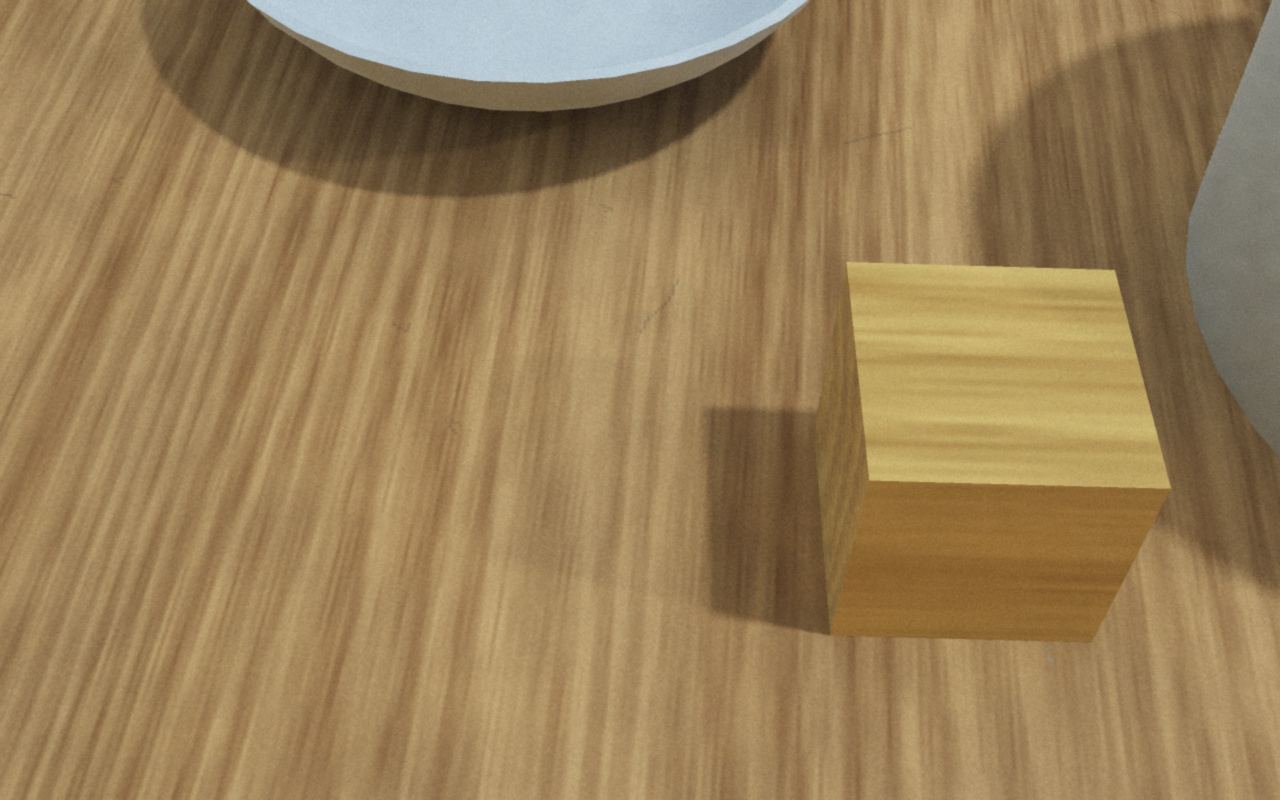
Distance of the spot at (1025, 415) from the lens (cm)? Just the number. 23.2
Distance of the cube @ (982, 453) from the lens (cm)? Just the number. 22.7
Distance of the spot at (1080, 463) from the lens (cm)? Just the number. 22.6
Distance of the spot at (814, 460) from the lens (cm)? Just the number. 28.1
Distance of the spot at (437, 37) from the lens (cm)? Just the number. 34.8
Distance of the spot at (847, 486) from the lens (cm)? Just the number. 24.3
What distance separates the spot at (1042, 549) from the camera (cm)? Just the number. 23.7
